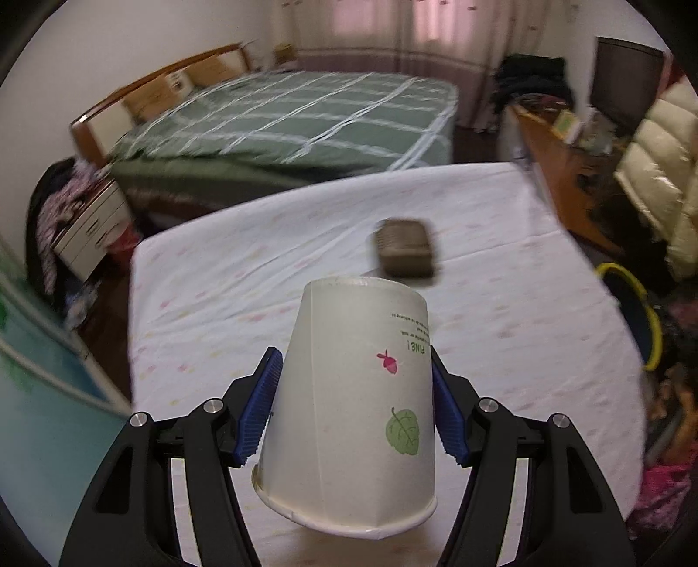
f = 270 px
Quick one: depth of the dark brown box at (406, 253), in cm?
26.3 cm
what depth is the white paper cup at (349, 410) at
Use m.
0.086 m
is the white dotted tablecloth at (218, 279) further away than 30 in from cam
no
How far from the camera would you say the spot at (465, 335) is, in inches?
9.4 in
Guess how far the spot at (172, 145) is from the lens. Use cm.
103.1 cm
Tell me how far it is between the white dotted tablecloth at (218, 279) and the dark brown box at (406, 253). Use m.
0.206 m
